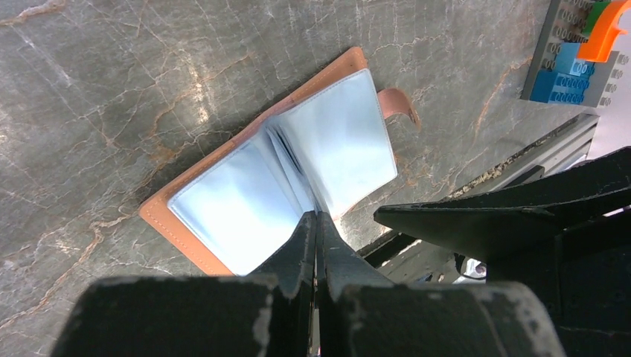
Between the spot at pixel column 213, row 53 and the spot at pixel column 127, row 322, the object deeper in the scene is the spot at pixel column 213, row 53.
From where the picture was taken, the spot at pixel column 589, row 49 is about 337 millimetres away.
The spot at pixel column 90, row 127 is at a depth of 139 millimetres.
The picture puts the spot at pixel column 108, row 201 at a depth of 153 millimetres.
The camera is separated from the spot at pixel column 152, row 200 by 164 millimetres.
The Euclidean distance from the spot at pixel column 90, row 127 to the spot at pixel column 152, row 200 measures 44 millimetres.
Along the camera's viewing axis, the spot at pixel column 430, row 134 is 285 millimetres out.
